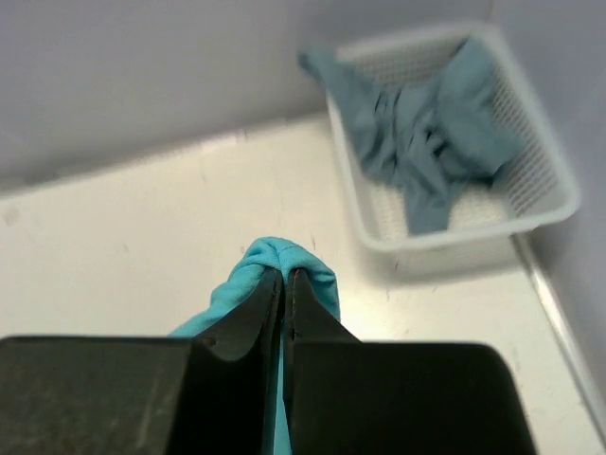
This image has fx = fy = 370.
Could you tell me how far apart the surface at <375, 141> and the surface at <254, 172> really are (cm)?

21.3cm

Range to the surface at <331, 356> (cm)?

3.3cm

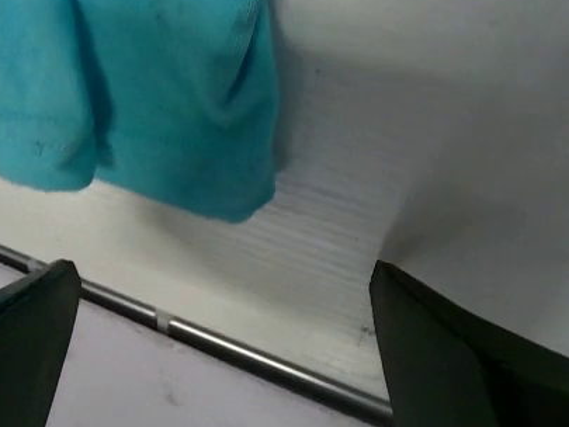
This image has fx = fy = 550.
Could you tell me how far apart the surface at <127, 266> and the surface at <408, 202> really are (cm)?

11.7cm

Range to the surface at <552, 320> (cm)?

14.3cm

